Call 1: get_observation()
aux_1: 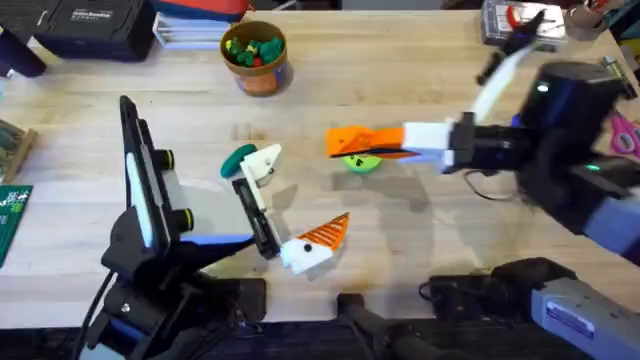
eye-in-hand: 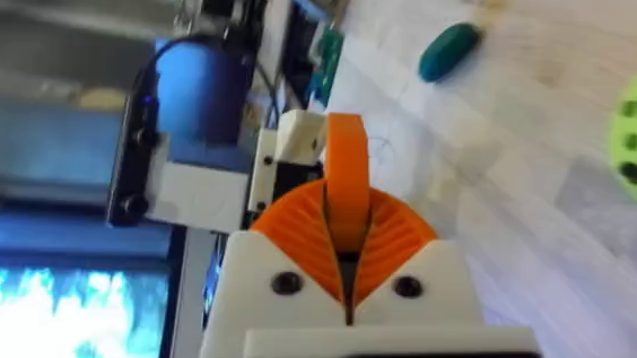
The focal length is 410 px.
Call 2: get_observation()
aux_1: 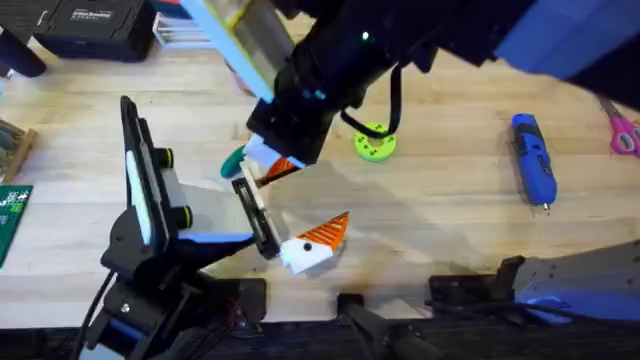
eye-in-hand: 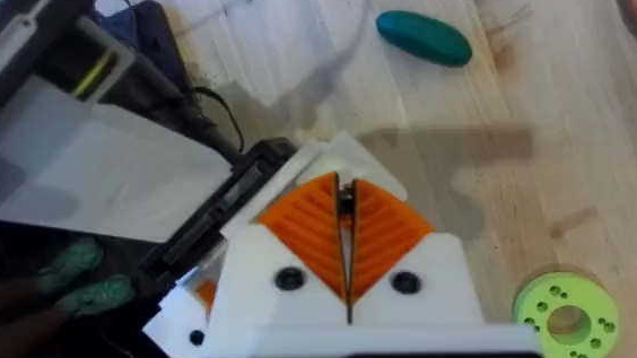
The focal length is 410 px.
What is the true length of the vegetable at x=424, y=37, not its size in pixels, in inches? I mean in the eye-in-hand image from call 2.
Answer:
3.6 inches
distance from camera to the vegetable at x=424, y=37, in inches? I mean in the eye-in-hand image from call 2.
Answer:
14.3 inches
